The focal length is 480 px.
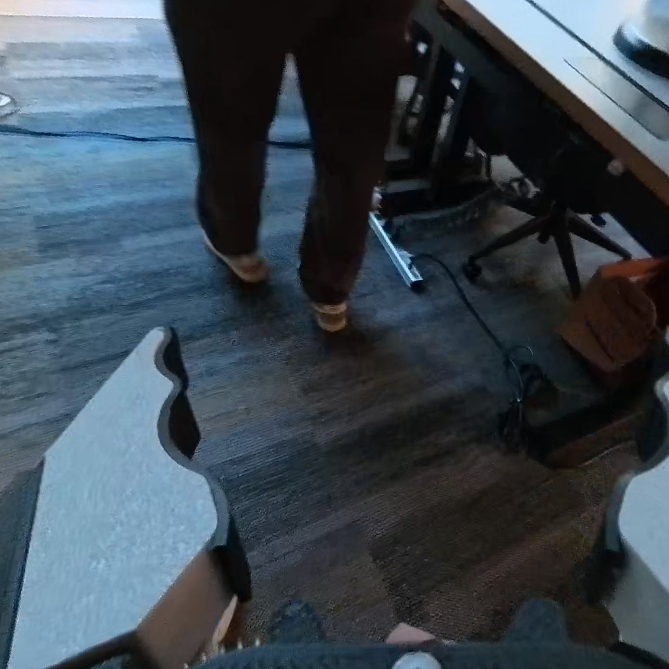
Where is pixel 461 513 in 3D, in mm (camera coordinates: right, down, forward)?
(320, 437, 1103)

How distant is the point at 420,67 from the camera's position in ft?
6.690

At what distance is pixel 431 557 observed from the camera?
3.413 ft

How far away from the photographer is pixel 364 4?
814mm

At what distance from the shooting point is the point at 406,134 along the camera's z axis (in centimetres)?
205.8

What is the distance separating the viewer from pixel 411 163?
1891mm

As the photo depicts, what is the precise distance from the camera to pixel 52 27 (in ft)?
7.566

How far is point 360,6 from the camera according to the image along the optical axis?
0.817 metres

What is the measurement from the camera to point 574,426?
123.0 cm

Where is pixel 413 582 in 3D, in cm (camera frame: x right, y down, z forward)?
(18.5, 54.7, 100.9)

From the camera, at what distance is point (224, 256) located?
4.668 ft

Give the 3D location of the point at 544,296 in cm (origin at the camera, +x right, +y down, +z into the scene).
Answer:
(75.0, -13.0, 156.6)
